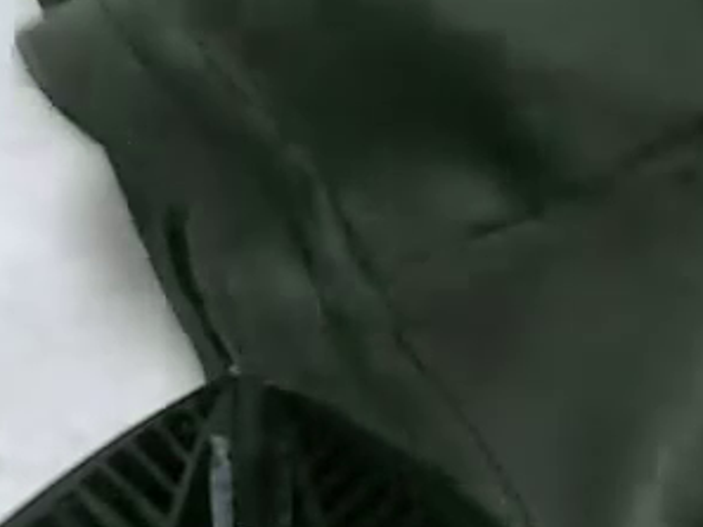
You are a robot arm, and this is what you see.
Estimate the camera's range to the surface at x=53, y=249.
0.194 metres.

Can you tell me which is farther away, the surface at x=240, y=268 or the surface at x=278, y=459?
The surface at x=240, y=268.

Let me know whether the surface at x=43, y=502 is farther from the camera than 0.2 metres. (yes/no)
No.

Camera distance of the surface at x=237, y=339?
0.177 metres.

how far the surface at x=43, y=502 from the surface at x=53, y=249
0.095 metres.

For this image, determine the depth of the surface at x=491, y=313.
0.174 metres.

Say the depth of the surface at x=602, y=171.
0.167 metres.

